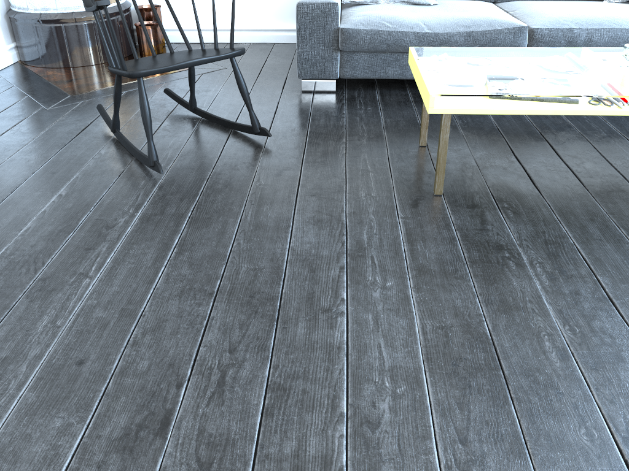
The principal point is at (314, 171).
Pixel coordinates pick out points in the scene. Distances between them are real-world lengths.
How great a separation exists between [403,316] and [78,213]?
1146 millimetres

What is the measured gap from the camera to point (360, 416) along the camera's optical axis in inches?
43.4

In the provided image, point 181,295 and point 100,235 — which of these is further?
point 100,235

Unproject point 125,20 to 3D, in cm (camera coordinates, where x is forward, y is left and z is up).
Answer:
(235, 82, 66)

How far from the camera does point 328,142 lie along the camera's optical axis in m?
2.34

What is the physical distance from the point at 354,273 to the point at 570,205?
2.78 ft

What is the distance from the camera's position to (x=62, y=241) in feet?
5.50

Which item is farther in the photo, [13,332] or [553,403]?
[13,332]

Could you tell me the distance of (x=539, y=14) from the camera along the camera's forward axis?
289 cm

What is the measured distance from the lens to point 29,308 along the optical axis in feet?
4.60

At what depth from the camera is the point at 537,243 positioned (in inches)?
64.9

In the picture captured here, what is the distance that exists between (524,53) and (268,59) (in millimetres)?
8154

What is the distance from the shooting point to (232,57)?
220cm

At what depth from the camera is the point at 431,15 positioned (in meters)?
2.92

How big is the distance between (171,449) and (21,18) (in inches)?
122

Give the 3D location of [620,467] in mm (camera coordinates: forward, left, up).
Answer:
(999, -564, -547)

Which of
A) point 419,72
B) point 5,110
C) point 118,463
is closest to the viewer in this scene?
point 118,463

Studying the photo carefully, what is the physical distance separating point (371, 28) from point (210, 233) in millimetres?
1526

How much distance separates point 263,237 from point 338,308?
40cm

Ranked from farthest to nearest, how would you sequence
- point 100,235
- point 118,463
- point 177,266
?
point 100,235
point 177,266
point 118,463

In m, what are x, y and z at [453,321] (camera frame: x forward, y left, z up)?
(1.34, -0.34, -0.37)

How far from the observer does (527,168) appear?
2.10 metres

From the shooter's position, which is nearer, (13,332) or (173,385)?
(173,385)
